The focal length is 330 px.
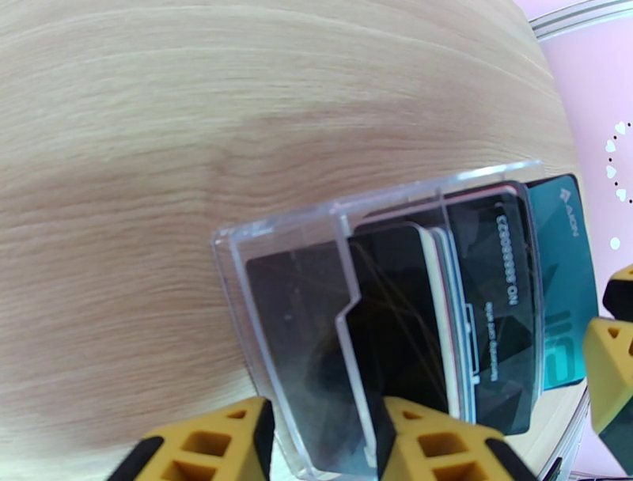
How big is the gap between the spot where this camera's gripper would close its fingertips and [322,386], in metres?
0.009

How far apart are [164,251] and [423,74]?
0.168 m

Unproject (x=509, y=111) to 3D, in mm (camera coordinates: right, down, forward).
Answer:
(167, -118, 233)

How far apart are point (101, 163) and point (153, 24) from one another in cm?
6.0

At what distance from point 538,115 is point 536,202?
279 mm

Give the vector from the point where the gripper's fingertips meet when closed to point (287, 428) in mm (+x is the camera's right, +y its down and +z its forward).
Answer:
(-14, 21, 22)

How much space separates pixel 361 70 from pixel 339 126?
1.52 inches

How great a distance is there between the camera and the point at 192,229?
0.101 m

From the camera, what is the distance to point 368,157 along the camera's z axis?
0.141m

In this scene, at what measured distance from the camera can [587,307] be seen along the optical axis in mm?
94

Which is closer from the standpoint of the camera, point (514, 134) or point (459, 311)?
point (459, 311)

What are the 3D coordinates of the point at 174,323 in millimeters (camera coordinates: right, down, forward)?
(-46, 24, 96)

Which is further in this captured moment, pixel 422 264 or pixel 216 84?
pixel 216 84

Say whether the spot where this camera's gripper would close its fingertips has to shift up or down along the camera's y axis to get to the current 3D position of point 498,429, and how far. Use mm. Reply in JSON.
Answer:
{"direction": "down", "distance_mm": 18}

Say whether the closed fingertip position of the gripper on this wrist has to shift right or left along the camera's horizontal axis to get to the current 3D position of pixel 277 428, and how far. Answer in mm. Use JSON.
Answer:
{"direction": "left", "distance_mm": 18}

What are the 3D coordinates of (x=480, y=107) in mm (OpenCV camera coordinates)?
(118, -101, 203)

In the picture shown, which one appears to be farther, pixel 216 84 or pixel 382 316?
pixel 216 84

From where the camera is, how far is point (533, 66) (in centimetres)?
31.2

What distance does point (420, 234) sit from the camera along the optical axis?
0.253 ft

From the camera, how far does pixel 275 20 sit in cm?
12.0

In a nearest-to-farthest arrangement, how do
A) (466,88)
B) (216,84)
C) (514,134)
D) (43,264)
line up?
(43,264) < (216,84) < (466,88) < (514,134)

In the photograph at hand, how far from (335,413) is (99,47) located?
0.503 ft

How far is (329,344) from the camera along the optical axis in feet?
0.307

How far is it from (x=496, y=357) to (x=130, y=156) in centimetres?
13.5

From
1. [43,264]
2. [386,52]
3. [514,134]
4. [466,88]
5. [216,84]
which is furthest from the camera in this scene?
[514,134]

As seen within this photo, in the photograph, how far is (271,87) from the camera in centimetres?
11.8

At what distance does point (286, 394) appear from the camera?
0.107 meters
